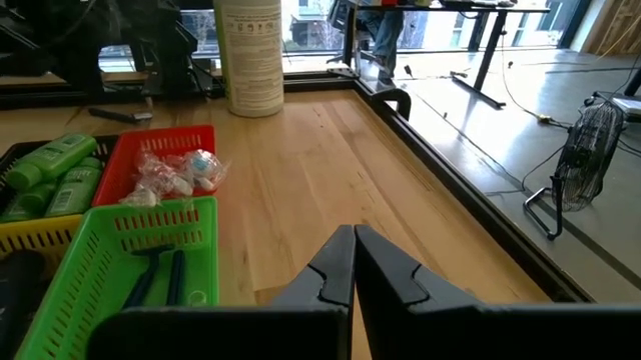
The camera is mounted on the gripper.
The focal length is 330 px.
How far does the camera sit from point (x=610, y=214)?
A. 1.73 m
B. 3.68 m
-> A. 1.73 m
Can you tell me whether point (x=389, y=230) or point (x=449, y=65) is closer to the camera?
A. point (x=449, y=65)
B. point (x=389, y=230)
-> B. point (x=389, y=230)
Need depth of point (x=178, y=190) from the camera.
A. 0.31 m
B. 0.18 m
-> A. 0.31 m
Quick one: depth of point (x=308, y=109)?
A. 0.63 m
B. 1.28 m
-> A. 0.63 m
